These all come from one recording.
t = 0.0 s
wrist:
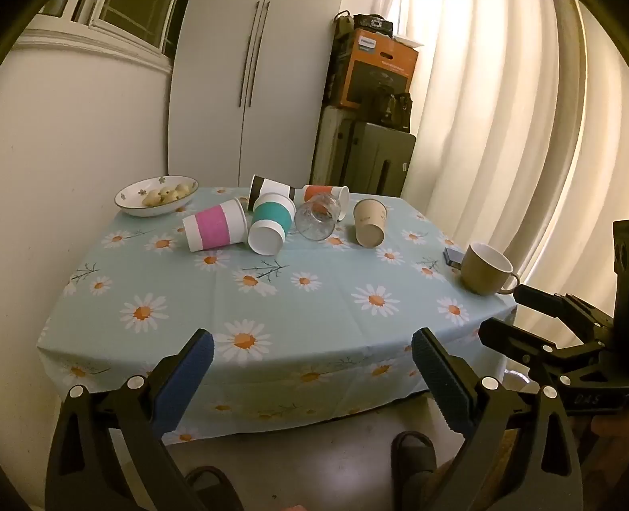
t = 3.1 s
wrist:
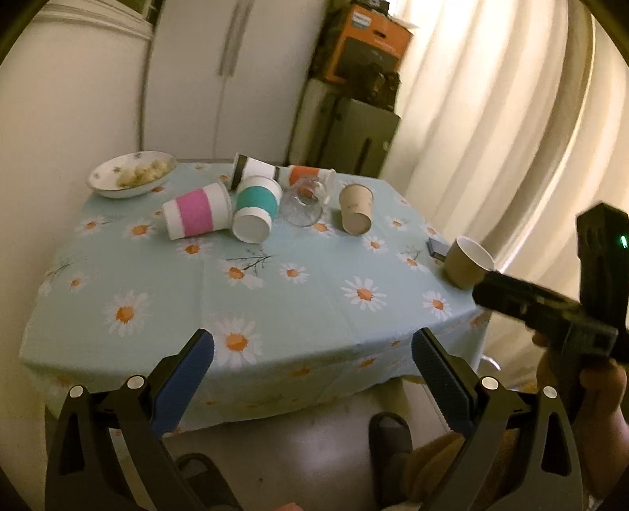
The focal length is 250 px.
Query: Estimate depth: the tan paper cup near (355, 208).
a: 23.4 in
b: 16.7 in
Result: b
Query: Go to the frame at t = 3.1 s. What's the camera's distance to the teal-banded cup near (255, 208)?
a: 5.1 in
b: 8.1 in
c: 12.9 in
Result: c
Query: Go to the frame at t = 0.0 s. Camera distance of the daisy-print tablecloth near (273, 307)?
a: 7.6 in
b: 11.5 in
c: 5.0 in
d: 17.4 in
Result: b
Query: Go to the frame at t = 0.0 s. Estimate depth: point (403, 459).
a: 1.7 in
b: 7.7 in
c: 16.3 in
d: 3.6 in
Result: c
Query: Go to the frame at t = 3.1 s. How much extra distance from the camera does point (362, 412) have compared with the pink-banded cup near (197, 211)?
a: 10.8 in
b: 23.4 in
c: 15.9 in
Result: a
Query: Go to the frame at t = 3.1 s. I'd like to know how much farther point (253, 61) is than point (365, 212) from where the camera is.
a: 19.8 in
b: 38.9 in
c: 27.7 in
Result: c
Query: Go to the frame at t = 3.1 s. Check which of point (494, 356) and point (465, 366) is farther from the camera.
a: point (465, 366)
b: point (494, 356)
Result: b
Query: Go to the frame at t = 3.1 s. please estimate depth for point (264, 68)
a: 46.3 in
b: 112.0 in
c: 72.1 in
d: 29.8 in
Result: a
